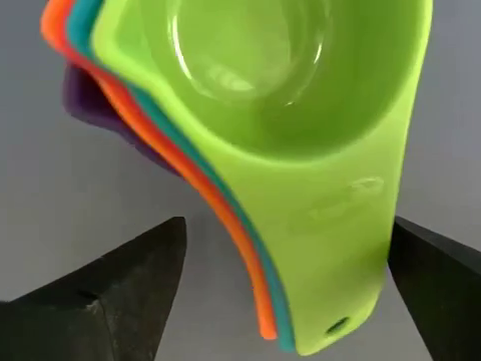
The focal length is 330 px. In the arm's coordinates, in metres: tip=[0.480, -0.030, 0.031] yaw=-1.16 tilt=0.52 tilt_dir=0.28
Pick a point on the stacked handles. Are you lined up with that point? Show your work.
Stacked handles: pixel (345, 231)
Spot straight below the gripper: (292, 238)
Gap right in the picture ≈ 0.007 m
Gap up in the picture ≈ 0.002 m
Picture right, in the arm's axes = (cos(yaw), sin(yaw)) = (cos(-1.16), sin(-1.16)) = (0.399, -0.917)
Picture up, in the arm's axes = (-sin(yaw), cos(yaw)) = (0.917, 0.399)
Move = gap right × picture right + gap up × picture up = 0.007 × (0.399, -0.917) + 0.002 × (0.917, 0.399) = (0.005, -0.006) m
New position = tip + move = (0.480, -0.030) + (0.005, -0.006) = (0.485, -0.036) m
Length of the move = √(0.005² + (-0.006)²) = 0.008 m
Lined up (within 0.02 m)? 0.008 < 0.02, so yes
